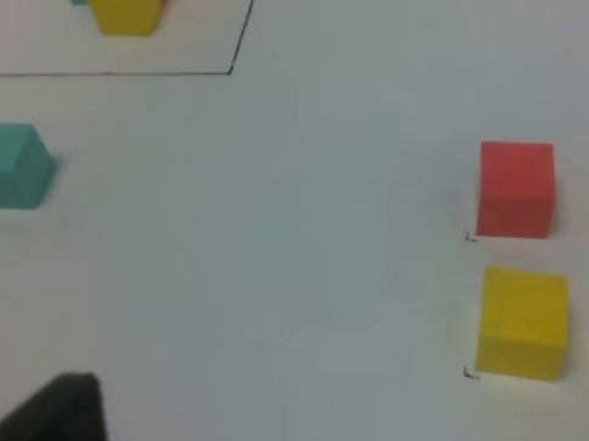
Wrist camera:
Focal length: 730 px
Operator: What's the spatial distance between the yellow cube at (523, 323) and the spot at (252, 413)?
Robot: 13.1 centimetres
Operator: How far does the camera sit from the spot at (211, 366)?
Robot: 36.2 centimetres
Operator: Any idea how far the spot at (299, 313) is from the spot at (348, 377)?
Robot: 4.4 centimetres
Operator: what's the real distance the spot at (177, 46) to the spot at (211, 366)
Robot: 24.7 centimetres
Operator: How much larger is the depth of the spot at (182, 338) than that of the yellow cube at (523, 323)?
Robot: 5.3 centimetres
